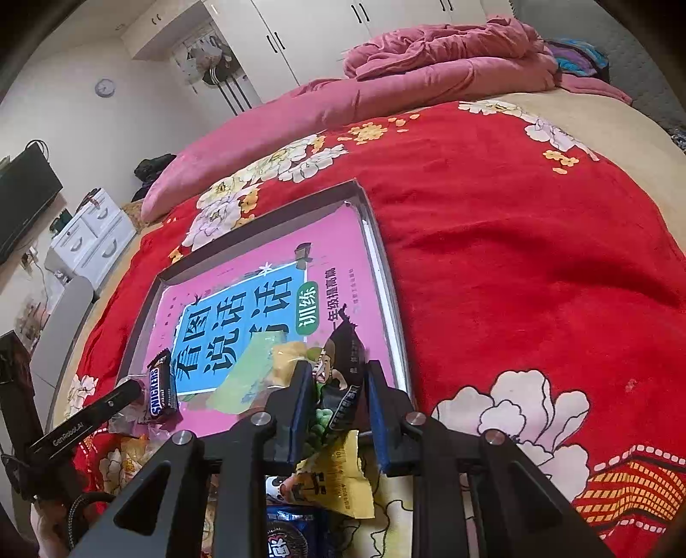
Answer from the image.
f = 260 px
At which pixel can you see a yellow packet, and how far away, in cm? Don't guess: give "unknown" if it isn't shown. Answer: column 335, row 481, 9.0 centimeters
Along the viewing direction, how far away is the point at column 290, row 327? Tell me briefly. Answer: 19.9 centimeters, roughly.
Which is the more faraway one, the point at column 200, row 449 or the point at column 404, row 238? Tell me briefly. Answer: The point at column 404, row 238.
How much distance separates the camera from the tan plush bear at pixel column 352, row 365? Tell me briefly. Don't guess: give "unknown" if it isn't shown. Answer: unknown
Where in the image can you see a dark brown snack packet? Don't guess: give "unknown" if it isn't shown. Answer: column 343, row 369
